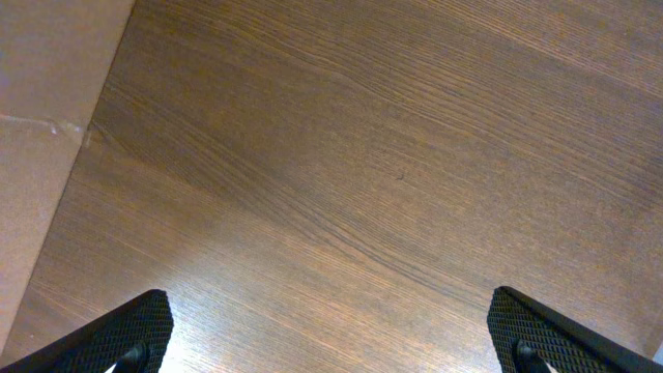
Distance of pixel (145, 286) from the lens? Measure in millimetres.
Approximately 392 millimetres.
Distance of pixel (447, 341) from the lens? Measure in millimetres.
Approximately 357 millimetres.
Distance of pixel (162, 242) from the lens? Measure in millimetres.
Approximately 388 millimetres.
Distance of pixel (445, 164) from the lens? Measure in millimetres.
Approximately 353 millimetres.
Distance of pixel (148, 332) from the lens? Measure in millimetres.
Approximately 85 millimetres.
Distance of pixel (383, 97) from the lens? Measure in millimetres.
Approximately 359 millimetres.
